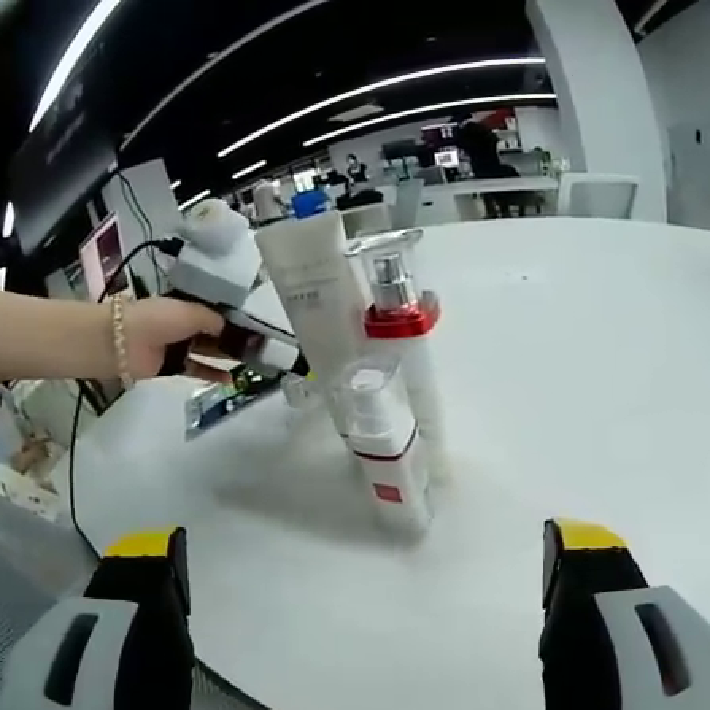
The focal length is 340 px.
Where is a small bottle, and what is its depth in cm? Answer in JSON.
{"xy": [385, 443], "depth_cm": 15.2}
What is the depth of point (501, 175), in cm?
290.9
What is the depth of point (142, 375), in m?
0.22
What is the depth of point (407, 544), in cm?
19.9
